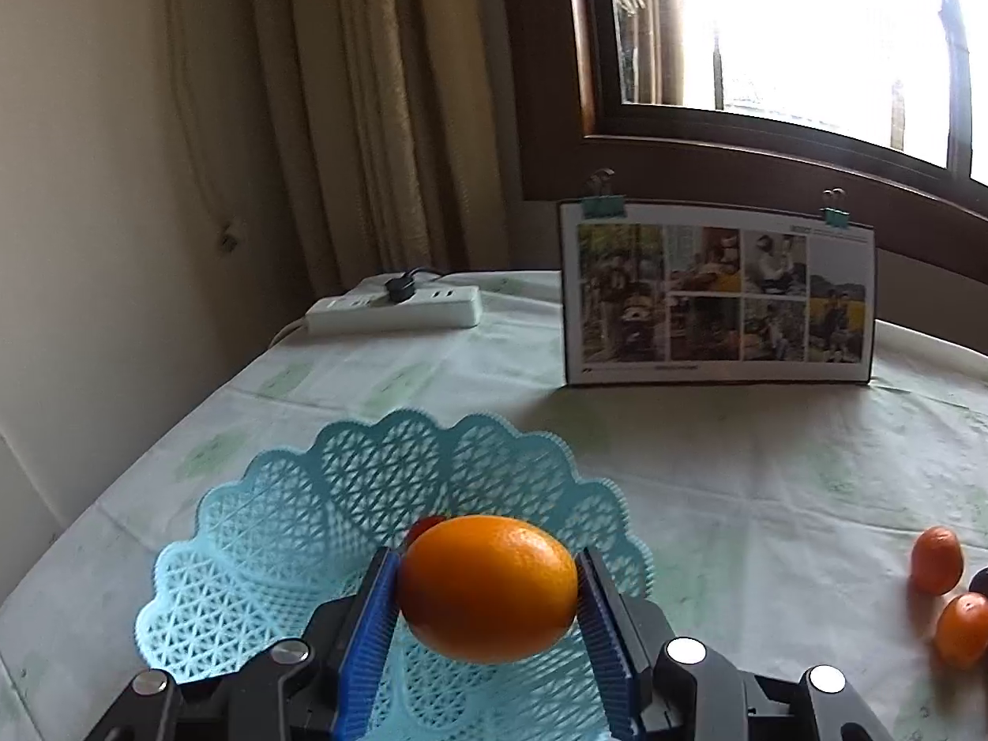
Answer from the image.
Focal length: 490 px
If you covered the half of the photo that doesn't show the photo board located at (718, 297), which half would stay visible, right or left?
Right.
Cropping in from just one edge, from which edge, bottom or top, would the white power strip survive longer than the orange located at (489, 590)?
Bottom.
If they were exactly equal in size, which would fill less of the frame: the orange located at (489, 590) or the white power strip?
The white power strip.
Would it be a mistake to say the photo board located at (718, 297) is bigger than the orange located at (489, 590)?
No.
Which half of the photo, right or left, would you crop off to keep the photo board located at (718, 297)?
Left.
